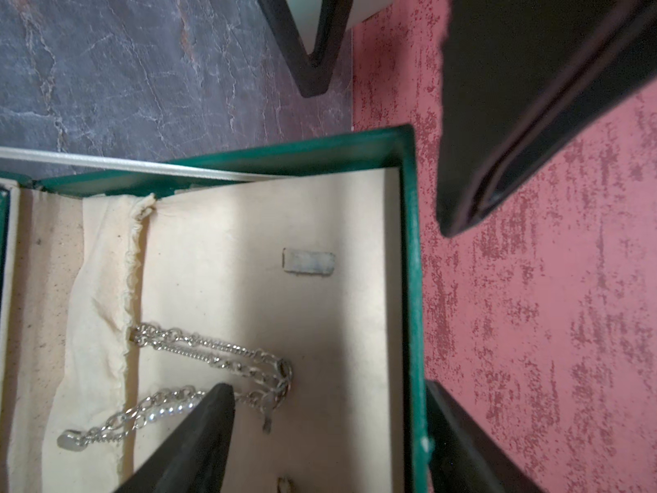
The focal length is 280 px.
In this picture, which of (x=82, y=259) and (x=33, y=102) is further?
(x=33, y=102)

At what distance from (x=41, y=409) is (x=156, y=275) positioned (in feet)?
0.242

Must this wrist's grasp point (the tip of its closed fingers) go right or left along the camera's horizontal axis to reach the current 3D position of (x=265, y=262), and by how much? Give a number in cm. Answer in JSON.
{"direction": "left", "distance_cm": 2.4}

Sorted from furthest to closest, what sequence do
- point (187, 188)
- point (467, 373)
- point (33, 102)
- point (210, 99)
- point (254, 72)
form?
point (467, 373) → point (254, 72) → point (210, 99) → point (33, 102) → point (187, 188)

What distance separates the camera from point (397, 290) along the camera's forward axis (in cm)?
9.3

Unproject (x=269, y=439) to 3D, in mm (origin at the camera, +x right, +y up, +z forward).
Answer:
(-22, -67, 104)

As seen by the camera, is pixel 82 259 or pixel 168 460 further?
pixel 82 259

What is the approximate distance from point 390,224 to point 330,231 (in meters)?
0.022

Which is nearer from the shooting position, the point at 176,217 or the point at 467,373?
the point at 176,217

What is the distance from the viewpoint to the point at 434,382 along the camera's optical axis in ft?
0.304

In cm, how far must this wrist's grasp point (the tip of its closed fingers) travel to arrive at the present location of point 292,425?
1.8

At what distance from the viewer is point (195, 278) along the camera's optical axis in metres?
0.119

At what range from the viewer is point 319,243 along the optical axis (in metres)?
0.103

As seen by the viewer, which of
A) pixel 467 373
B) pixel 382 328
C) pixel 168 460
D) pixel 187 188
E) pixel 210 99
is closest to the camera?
pixel 168 460

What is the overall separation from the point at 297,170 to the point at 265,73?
0.822ft

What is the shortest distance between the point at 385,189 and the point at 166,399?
120 millimetres

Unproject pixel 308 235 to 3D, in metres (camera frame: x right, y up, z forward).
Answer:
(-0.008, 0.004, 0.104)

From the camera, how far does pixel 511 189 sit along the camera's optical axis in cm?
7.2

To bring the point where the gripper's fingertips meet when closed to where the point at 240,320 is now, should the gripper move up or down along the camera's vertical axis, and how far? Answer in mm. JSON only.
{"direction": "up", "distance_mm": 21}

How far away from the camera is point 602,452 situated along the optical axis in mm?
277

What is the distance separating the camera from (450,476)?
0.075 metres

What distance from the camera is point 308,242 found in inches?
4.10

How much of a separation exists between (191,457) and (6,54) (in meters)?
0.229

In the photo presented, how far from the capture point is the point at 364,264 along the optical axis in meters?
0.097

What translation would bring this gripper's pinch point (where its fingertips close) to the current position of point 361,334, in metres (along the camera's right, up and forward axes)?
(0.013, 0.020, 0.001)

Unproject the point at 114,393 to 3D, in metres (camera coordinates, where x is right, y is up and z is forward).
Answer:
(-0.095, -0.061, 0.121)

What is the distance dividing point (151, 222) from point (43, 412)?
0.298 feet
